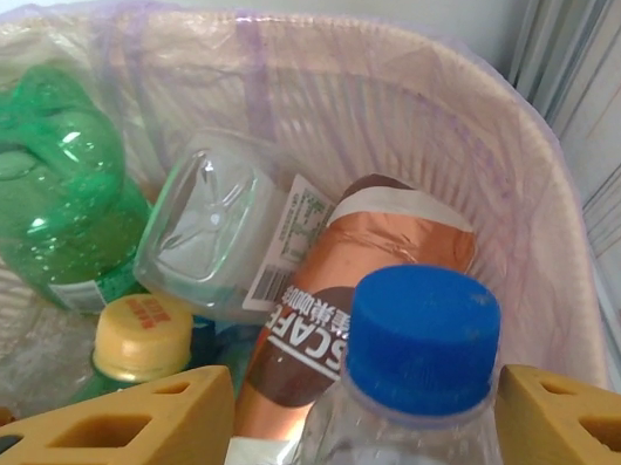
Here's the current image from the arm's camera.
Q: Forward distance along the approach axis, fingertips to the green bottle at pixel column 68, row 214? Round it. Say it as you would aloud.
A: eight centimetres
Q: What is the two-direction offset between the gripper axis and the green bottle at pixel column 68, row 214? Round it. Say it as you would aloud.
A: eleven centimetres left, zero centimetres up
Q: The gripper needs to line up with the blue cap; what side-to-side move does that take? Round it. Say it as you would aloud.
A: one centimetre right
